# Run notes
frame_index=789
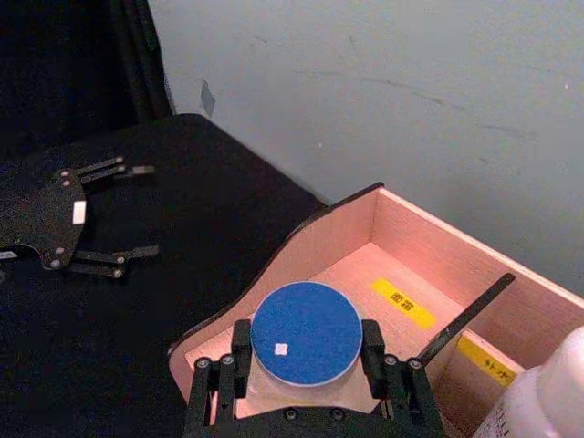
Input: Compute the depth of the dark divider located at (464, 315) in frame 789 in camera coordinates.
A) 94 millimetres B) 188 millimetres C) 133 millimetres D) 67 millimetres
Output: B) 188 millimetres
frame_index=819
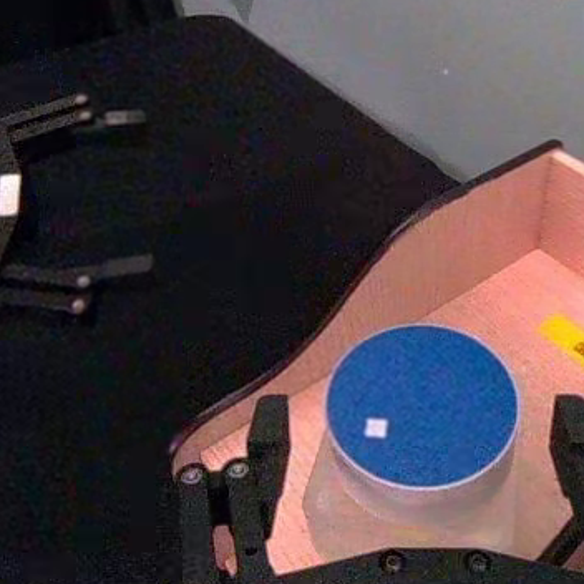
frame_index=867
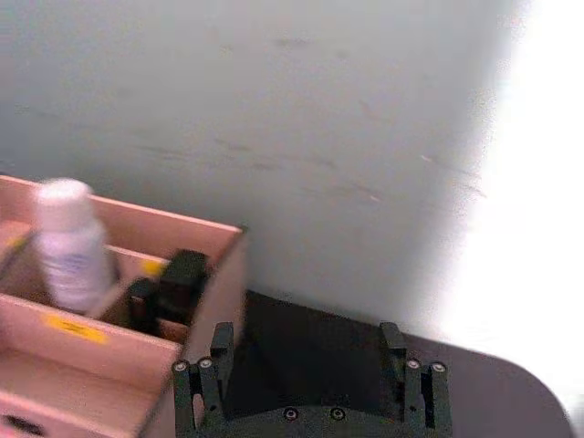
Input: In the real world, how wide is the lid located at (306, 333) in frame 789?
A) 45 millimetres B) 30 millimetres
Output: A) 45 millimetres
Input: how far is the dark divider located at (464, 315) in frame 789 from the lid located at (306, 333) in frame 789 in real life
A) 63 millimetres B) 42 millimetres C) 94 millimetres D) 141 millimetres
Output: C) 94 millimetres
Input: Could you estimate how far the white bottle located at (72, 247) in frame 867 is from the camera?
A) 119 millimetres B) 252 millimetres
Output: B) 252 millimetres
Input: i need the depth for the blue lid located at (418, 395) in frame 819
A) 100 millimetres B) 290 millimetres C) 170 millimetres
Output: C) 170 millimetres
